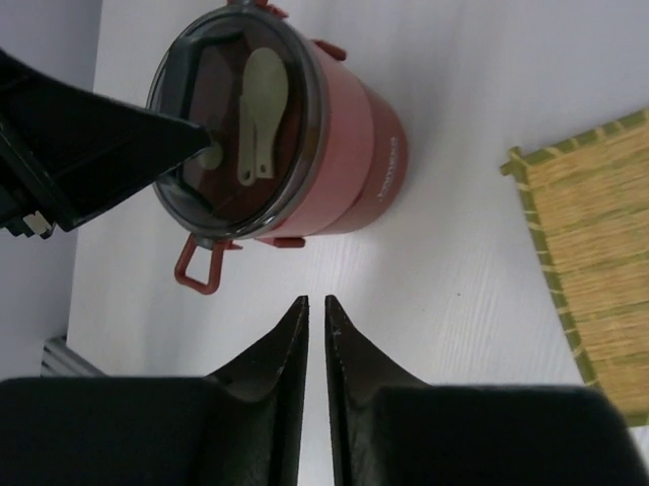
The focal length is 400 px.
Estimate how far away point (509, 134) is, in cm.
32.5
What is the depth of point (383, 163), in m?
0.32
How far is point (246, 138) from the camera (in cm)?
25.0
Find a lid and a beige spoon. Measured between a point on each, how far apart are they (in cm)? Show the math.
Lid: at (237, 75), depth ~ 25.1 cm
Beige spoon: at (265, 93), depth ~ 23.6 cm
Gap across the image ~ 2.6 cm
Depth gap = 25.1 - 23.6 = 1.5 cm
Distance = sqrt(gap across the image**2 + depth gap**2) = sqrt(2.6**2 + 1.5**2) = 3.0 cm
